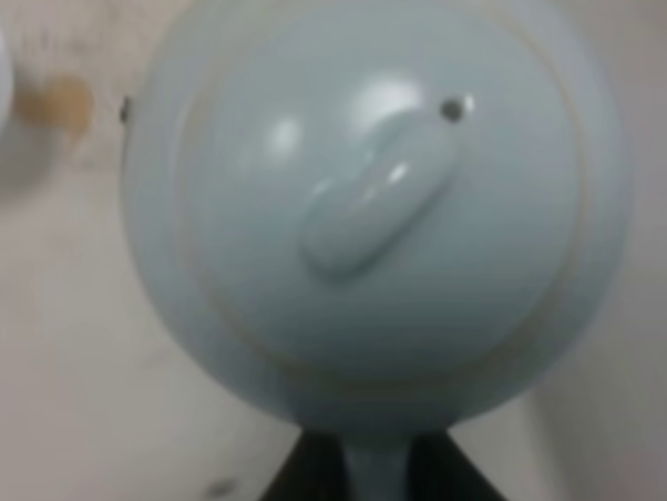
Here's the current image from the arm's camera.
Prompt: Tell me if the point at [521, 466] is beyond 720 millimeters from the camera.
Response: no

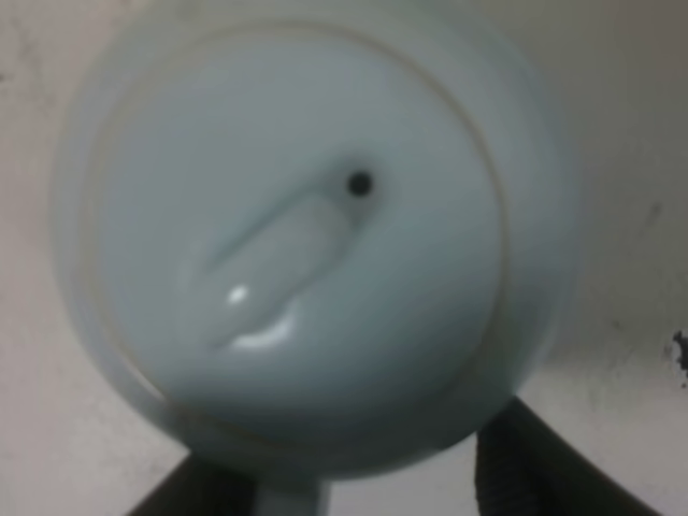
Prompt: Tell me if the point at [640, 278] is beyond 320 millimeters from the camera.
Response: no

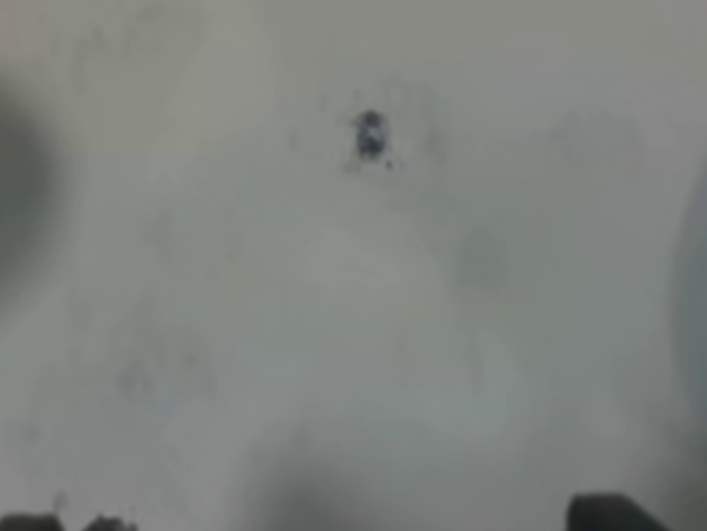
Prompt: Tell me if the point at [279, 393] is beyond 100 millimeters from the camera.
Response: yes

